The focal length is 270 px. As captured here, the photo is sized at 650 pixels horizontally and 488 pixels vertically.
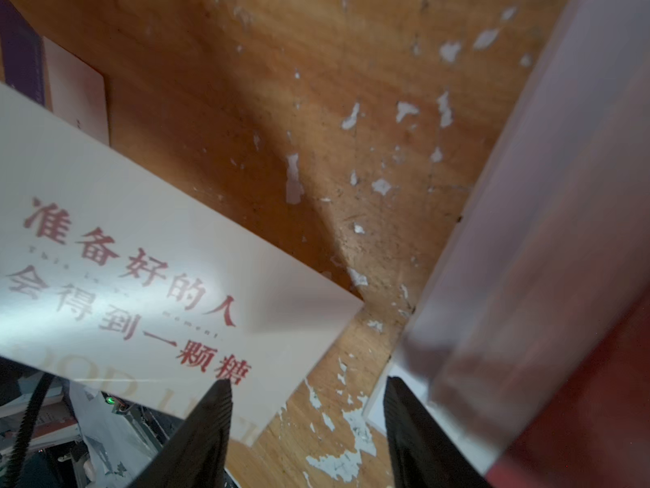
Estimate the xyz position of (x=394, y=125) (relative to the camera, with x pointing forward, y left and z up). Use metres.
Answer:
(0.088, -0.022, 0.035)

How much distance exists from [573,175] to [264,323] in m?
0.103

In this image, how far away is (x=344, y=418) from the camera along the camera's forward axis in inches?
5.28

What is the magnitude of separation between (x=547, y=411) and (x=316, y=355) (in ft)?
0.254

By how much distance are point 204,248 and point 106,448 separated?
1.897 feet

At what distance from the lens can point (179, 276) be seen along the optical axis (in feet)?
0.314

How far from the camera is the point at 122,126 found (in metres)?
0.169

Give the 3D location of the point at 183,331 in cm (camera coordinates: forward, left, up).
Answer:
(10.4, 5.5, -3.2)

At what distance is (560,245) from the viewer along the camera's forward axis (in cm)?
7.3

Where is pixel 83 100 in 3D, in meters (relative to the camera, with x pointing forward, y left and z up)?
(0.185, 0.173, 0.096)

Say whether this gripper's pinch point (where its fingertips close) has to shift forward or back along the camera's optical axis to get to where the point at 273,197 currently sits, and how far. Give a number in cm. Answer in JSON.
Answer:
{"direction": "forward", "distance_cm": 2.5}

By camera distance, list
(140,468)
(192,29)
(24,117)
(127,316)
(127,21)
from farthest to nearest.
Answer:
(140,468) → (127,21) → (192,29) → (127,316) → (24,117)

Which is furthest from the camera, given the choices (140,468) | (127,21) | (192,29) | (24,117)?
(140,468)

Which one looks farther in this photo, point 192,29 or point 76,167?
point 192,29

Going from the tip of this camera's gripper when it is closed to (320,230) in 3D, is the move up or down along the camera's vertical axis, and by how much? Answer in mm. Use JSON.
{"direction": "up", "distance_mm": 54}

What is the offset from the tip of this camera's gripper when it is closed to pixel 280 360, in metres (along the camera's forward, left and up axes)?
(0.022, 0.015, 0.003)

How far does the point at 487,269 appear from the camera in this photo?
82 millimetres

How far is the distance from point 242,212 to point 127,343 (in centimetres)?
6.9

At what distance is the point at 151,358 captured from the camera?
10.5 cm

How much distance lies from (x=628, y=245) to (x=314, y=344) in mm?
98

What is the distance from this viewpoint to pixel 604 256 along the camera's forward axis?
70mm

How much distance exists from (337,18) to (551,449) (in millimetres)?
141

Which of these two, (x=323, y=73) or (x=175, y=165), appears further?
(x=175, y=165)

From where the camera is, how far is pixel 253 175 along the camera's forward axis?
12.3 cm

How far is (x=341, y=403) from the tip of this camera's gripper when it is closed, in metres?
0.044

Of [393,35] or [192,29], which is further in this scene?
[192,29]

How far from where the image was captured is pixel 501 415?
0.092m
